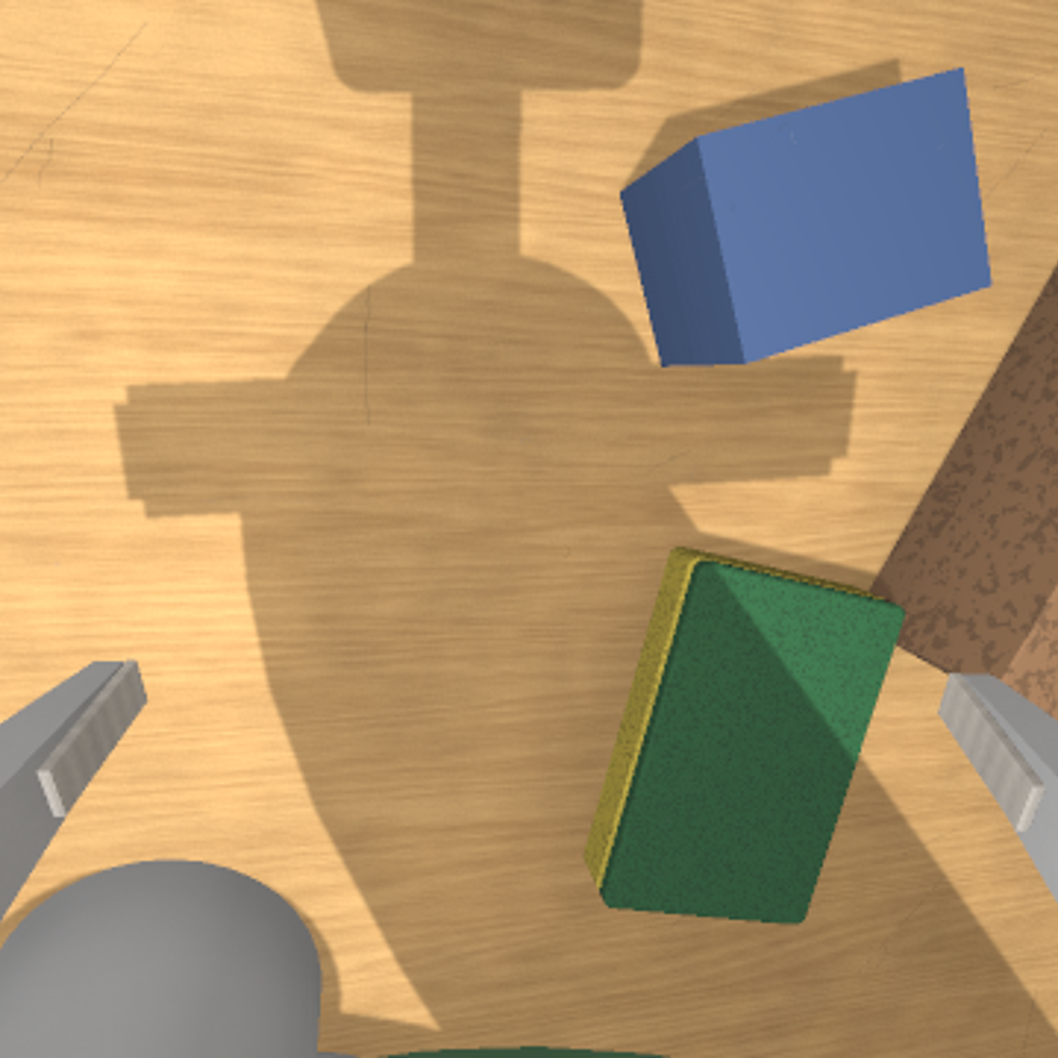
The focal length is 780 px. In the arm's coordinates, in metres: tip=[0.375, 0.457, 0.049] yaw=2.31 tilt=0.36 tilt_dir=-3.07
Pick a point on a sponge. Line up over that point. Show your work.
Sponge: pixel (739, 739)
Going straight down, the gripper lands at: (445, 519)
Gap right in the picture ≈ 0.081 m
Gap up in the picture ≈ -0.061 m
Picture right, in the arm's axes = (cos(yaw), sin(yaw)) = (cos(2.31), sin(2.31)) = (-0.674, 0.739)
Picture up, in the arm's axes = (-sin(yaw), cos(yaw)) = (-0.739, -0.674)
Move = gap right * picture right + gap up * picture up = 0.081 * (-0.674, 0.739) + (-0.061) * (-0.739, -0.674) = (-0.010, 0.101) m
Goal = tip + move = (0.375, 0.457) + (-0.010, 0.101) = (0.365, 0.558) m
Length of the move = sqrt((-0.010)^2 + 0.101^2) = 0.101 m
Lined up already (within 0.02 m)? 0.101 >= 0.02, so no
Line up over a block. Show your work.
Block: pixel (809, 224)
Going straight down, the gripper lands at: (445, 519)
Gap right in the picture ≈ 0.075 m
Gap up in the picture ≈ 0.072 m
Picture right, in the arm's axes = (cos(yaw), sin(yaw)) = (cos(2.31), sin(2.31)) = (-0.674, 0.739)
Picture up, in the arm's axes = (-sin(yaw), cos(yaw)) = (-0.739, -0.674)
Move = gap right * picture right + gap up * picture up = 0.075 * (-0.674, 0.739) + 0.072 * (-0.739, -0.674) = (-0.104, 0.007) m
Goal = tip + move = (0.375, 0.457) + (-0.104, 0.007) = (0.271, 0.464) m
Length of the move = sqrt((-0.104)^2 + 0.007^2) = 0.104 m
Lined up already (within 0.02 m)? 0.104 >= 0.02, so no
